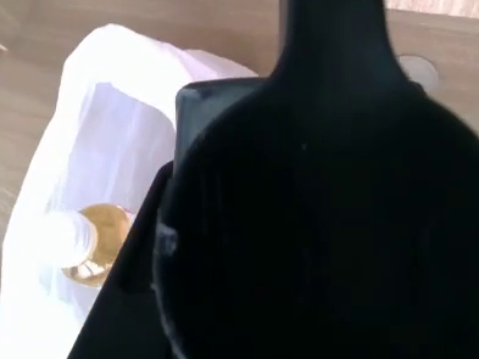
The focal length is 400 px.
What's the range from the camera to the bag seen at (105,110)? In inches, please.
Around 15.8 inches.
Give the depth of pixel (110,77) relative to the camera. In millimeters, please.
It's about 352 millimeters away.
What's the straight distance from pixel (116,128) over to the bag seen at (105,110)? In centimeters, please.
Around 2.9 centimeters.
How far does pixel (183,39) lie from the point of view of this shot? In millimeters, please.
Estimated at 518 millimeters.
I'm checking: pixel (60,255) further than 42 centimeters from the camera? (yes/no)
No.
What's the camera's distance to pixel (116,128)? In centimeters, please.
Approximately 42.5 centimeters.
